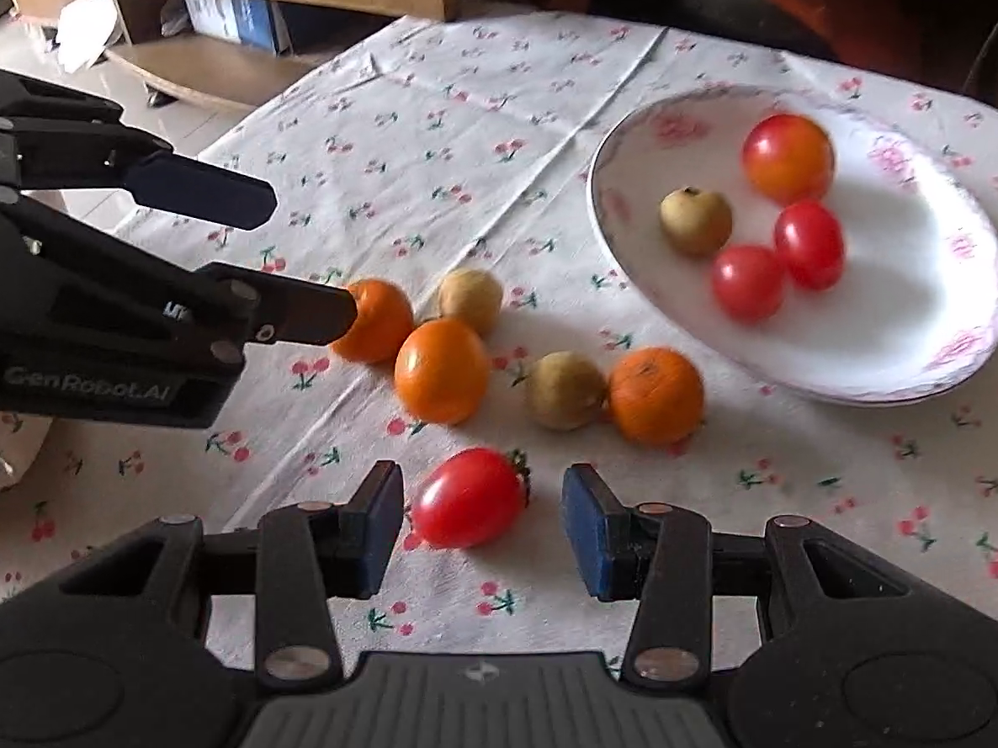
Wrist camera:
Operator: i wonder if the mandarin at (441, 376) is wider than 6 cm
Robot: No
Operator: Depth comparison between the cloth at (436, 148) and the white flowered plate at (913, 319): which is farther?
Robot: The cloth
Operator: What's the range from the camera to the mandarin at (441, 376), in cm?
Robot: 19.8 cm
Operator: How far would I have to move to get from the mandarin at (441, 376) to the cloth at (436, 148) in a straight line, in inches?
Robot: 6.1 in
